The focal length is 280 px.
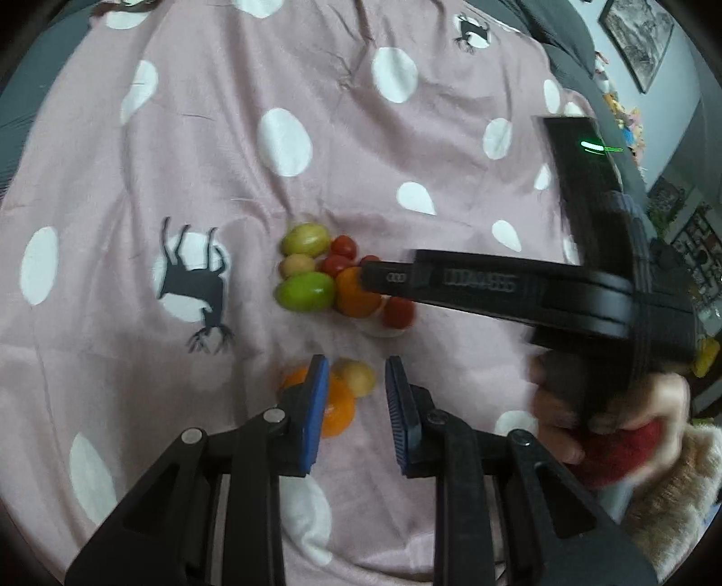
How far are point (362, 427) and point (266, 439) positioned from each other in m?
0.121

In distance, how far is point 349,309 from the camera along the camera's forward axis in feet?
0.713

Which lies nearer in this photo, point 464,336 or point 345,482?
point 345,482

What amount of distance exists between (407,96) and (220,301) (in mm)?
299

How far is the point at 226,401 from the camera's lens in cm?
15.8

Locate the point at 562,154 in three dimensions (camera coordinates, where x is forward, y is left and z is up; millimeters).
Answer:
(82, -84, 59)

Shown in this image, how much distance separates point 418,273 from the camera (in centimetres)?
10.1

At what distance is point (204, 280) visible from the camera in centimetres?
19.3

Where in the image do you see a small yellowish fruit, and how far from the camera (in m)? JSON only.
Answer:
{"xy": [358, 376], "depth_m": 0.180}

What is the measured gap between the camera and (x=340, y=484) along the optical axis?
0.139 metres

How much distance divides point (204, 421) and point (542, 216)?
62.6cm

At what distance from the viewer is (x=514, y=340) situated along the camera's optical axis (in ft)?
0.871

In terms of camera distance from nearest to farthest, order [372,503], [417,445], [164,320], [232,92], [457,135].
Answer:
[417,445] < [372,503] < [164,320] < [232,92] < [457,135]

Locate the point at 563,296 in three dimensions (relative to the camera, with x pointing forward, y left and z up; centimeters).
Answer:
(6.8, -6.1, 0.0)

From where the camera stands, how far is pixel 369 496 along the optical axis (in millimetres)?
135

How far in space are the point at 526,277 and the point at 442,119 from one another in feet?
1.044

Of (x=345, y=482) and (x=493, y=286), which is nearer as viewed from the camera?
(x=493, y=286)

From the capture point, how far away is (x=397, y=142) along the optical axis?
304 millimetres
